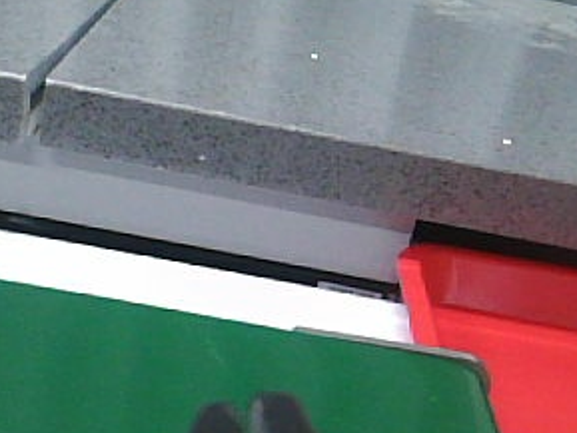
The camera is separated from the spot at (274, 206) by 21.8 in.
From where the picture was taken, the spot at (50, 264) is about 21.0 in away.
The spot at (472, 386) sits 14.8 in from the camera.
